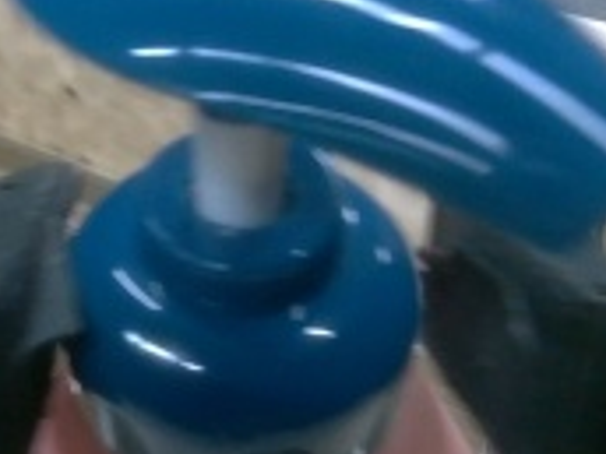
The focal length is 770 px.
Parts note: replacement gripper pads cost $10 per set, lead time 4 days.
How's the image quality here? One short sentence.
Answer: It's soft and blurry, with bright reflections on the glossy plastic.
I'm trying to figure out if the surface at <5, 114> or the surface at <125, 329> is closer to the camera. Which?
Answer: surface at <125, 329>
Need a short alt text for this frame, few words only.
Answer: Close-up of a blue pump dispenser top
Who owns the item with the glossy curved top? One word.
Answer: Unknown
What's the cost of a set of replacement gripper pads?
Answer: $10 per set
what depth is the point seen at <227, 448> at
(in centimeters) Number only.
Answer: 6.2
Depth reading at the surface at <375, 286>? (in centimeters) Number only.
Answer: 6.6
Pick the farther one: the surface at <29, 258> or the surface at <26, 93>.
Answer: surface at <26, 93>
